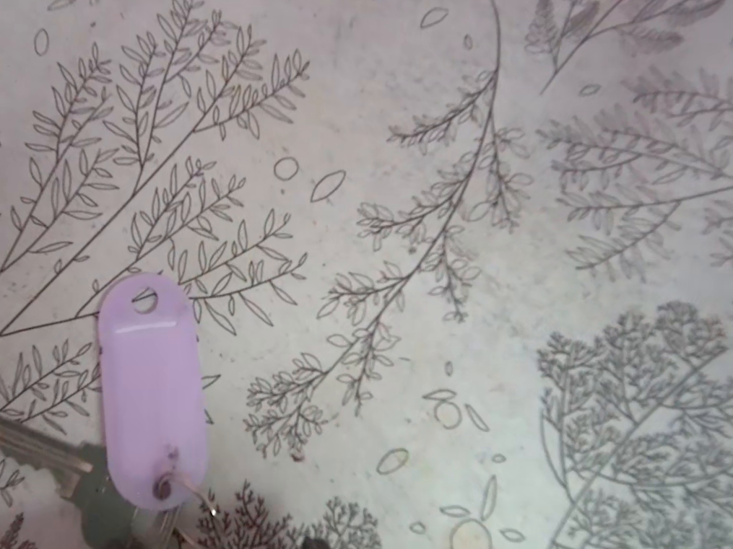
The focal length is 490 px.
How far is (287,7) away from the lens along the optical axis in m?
0.135

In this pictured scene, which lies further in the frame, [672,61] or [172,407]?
[672,61]

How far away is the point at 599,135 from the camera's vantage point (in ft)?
0.499

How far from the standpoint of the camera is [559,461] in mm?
128

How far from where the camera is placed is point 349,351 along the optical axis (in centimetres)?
11.8

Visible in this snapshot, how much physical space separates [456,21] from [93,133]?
0.103 meters

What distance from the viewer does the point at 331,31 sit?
0.450 feet

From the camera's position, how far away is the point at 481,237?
0.135 m

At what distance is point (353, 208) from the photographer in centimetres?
12.7

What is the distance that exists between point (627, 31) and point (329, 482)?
140 millimetres

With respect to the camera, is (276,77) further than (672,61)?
No

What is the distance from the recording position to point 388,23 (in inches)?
5.62

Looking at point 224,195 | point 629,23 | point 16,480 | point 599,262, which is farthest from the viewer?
point 629,23

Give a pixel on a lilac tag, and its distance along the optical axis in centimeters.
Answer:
(153,388), 10.2 centimeters

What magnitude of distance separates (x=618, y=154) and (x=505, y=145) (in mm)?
29

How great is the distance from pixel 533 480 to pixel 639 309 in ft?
0.158

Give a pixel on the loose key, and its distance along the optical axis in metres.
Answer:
[30,453], 0.090 metres

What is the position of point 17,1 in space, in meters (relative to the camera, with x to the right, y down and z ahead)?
(-0.093, -0.070, 0.112)

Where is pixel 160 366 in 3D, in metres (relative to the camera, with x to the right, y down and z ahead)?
(-0.047, 0.020, 0.103)
